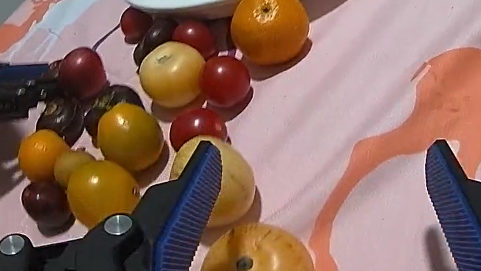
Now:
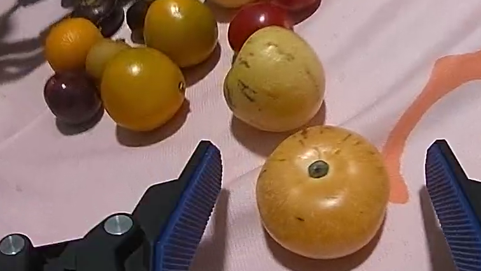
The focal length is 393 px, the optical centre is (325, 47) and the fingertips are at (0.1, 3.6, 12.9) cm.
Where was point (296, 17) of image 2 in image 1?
[230, 113]
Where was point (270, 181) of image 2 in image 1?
out of view
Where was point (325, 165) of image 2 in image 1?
[249, 260]
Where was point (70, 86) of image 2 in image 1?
[44, 195]
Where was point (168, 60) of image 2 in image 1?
[121, 169]
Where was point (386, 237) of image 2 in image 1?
out of view
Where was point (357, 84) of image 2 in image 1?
[286, 174]
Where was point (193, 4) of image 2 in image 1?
[137, 113]
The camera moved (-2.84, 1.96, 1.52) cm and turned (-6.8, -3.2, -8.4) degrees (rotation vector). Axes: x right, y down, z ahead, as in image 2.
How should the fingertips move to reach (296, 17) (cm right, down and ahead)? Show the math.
Same point in image 1: (230, 113)
Lens distortion: small
With the camera's turn undone = (230, 113) rotated by (6.8, 3.2, 8.4) degrees = (249, 53)
Parallax in x = 249 - 296 = -47 px
Pixels from centre = 249 - 325 = -76 px
Depth = (focal length * move right - pixels from centre * move ahead) / parallax = (393 * (-2.84) - (-76) * 1.52) / (-47) = (-1116.12 - (-115.52)) / (-47) = -1000.6 / (-47) = 21.3 cm
Right of the camera = (x - centre x) * depth / focal length = (296 - 325) * 21.3 / 393 = -1.6 cm
Down from the camera = (y - centre y) * depth / focal length = (17 - 47) * 21.3 / 393 = -1.6 cm
Offset = (right, down, depth) - fingertips = (-1.6, -1.6, 21.3) - (0.1, 3.6, 12.9) = (-1.7, -5.2, 8.4) cm
Would closing now pinch that exact spot? no
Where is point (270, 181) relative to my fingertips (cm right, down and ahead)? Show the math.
Same point in image 1: out of view, so can't triangulate
Depth by eye ≈ 11.2 cm
Right of the camera ≈ -1.6 cm
Down from the camera ≈ 4.0 cm
Offset = (right, down, depth) - fingertips = (-1.6, 4.0, 11.2) - (0.1, 3.6, 12.9) = (-1.7, 0.4, -1.7) cm
Would closing now pinch that exact spot? yes
